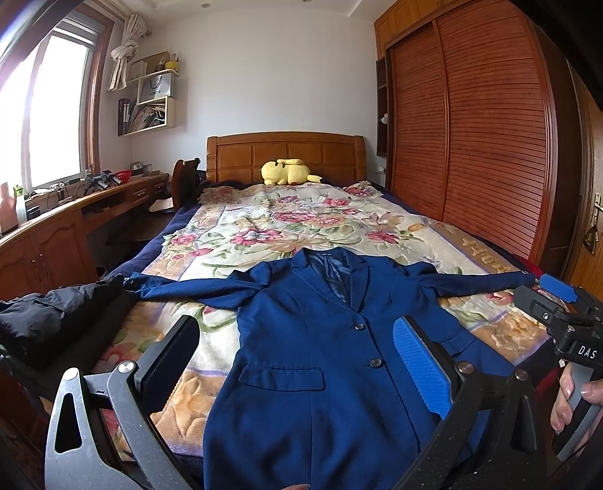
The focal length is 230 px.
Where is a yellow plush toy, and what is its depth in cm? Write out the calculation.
Location: (279, 172)
Edges: (261, 173), (309, 170)
Span in the image = sqrt((309 - 261)^2 + (173 - 170)^2) = 48 px
True span: about 37.0 cm
Depth = focal length * true span / span in the image = 230 * 37.0 / 48 = 177.3 cm
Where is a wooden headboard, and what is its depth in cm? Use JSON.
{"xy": [237, 157], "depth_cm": 183.5}
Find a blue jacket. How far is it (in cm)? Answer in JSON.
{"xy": [319, 402], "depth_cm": 26.9}
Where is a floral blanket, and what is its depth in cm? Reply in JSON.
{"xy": [237, 228], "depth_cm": 101.5}
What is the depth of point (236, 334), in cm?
42.4
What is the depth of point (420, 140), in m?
1.259
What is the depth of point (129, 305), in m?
0.451
